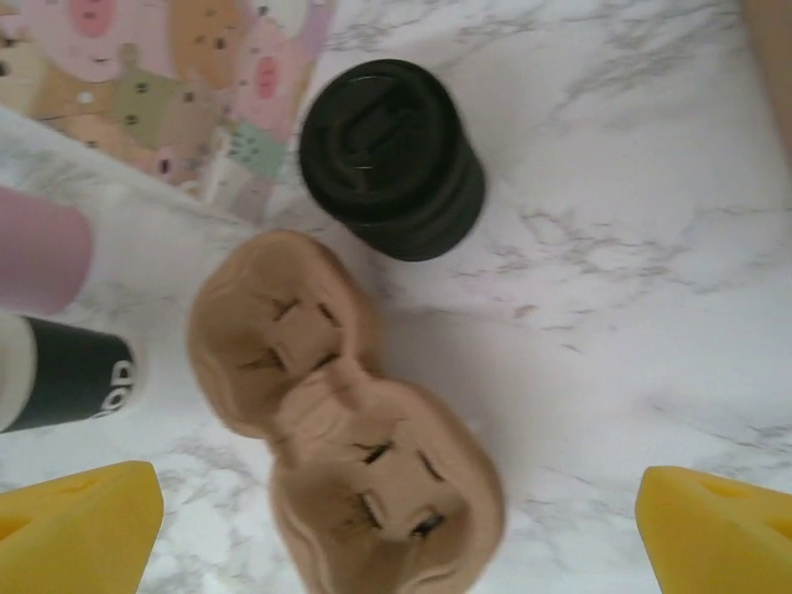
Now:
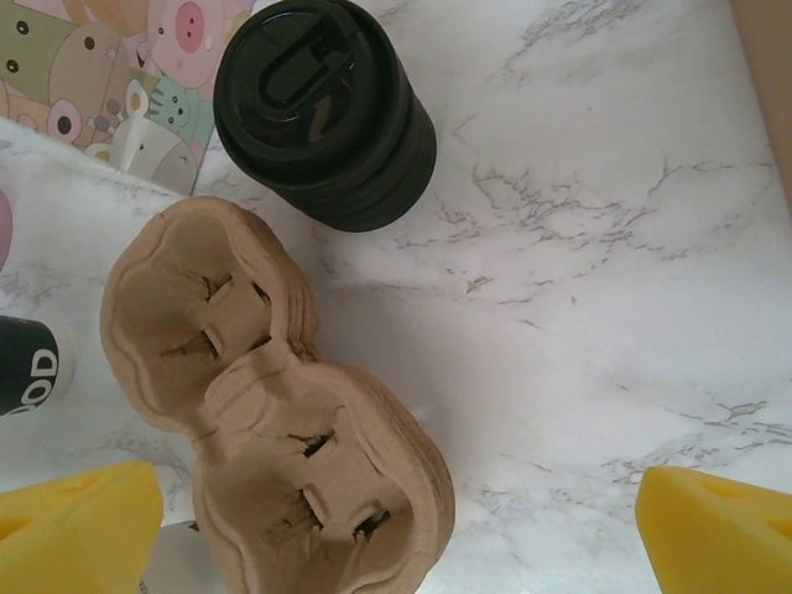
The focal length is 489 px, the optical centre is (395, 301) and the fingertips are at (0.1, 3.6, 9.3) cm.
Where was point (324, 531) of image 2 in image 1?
[383, 532]
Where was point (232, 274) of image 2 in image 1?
[300, 297]
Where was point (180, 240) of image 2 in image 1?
[260, 268]
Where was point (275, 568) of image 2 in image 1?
[343, 562]
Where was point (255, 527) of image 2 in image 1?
[325, 525]
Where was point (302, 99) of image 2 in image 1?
[377, 151]
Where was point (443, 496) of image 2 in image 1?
[498, 501]
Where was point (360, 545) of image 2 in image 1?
[418, 544]
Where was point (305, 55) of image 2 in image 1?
[381, 113]
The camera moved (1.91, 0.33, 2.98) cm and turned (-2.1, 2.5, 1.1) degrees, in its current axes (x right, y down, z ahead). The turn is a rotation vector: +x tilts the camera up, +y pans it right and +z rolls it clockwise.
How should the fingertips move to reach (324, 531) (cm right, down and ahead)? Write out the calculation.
In image 1: (383, 532)
Lens distortion: small
With the camera's turn undone = (383, 532) rotated by (2.1, -2.5, -1.1) degrees = (366, 511)
Shift in x = 366 - 324 = 42 px
Pixels from centre = 366 - 395 = -29 px
Depth = (focal length × move right - pixels from centre × move ahead) / shift = (489 × 1.91 - (-29) × 2.98) / 42 = (933.99 - (-86.42)) / 42 = 1020.41 / 42 = 24.3 cm
Right of the camera ≈ -3.6 cm
Down from the camera ≈ 11.6 cm
Offset = (right, down, depth) - fingertips = (-3.6, 11.6, 24.3) - (0.1, 3.6, 9.3) = (-3.7, 8.0, 15.0) cm
If I closed now, would that point be between the fingertips? no
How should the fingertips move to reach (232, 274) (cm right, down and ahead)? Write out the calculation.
In image 1: (300, 297)
Lens distortion: small
With the camera's turn undone = (300, 297) rotated by (2.1, -2.5, -1.1) degrees = (277, 281)
Shift in x = 277 - 232 = 45 px
Pixels from centre = 277 - 395 = -118 px
Depth = (focal length × move right - pixels from centre × move ahead) / shift = (489 × 1.91 - (-118) × 2.98) / 45 = (933.99 - (-351.64)) / 45 = 1285.63 / 45 = 28.6 cm
Right of the camera = (x - centre x) × depth / focal length = (232 - 395) × 28.6 / 489 = -9.5 cm
Down from the camera = (y - centre y) × depth / focal length = (274 - 301) × 28.6 / 489 = -1.6 cm
Offset = (right, down, depth) - fingertips = (-9.5, -1.6, 28.6) - (0.1, 3.6, 9.3) = (-9.6, -5.2, 19.3) cm
If I closed now, would that point be between the fingertips? no
